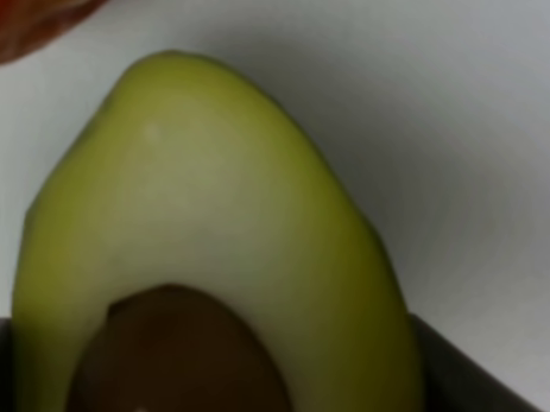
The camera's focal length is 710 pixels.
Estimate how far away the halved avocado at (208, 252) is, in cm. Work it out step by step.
Physical span ≈ 5.1 cm
Edge pixels: (21, 252), (383, 252)
Span in pixels = 383 - 21 = 362 px
Distance = focal length * physical span / span in pixels = 710 * 5.1 / 362 = 10.0 cm
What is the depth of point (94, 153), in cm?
10.1
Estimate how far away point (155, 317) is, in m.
0.093
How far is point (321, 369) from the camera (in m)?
0.092
